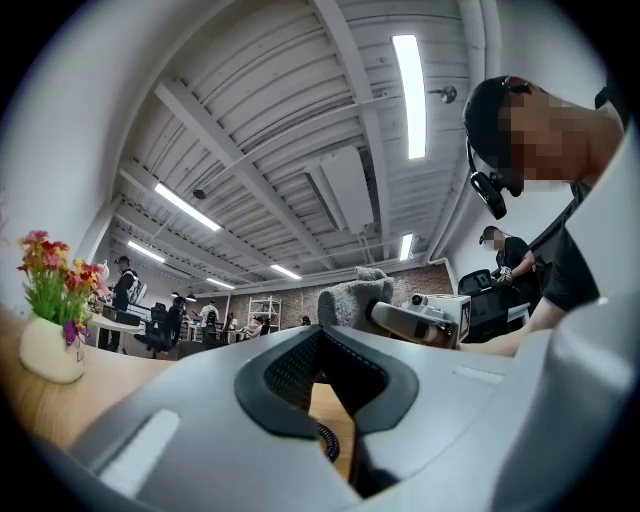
Input: What depth would a depth sensor at the camera report for the spot at pixel [207, 251]? Reply in plain English.
Output: It's about 13.4 ft away.
Input: camera to the spot at pixel [261, 227] distance pls
Reply in plain English.
Output: Depth: 10.8 ft.
Input: Give the depth of the spot at pixel [417, 188] relative to the camera. Reply in plain English.
Output: Depth: 7.5 ft.
